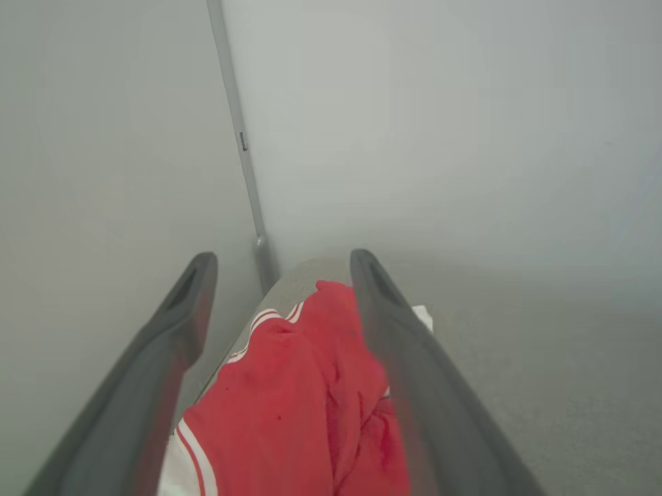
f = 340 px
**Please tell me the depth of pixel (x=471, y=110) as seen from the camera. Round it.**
18 inches.

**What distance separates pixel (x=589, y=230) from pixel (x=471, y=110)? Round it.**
9 inches.

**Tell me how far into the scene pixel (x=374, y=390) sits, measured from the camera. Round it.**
11 inches.

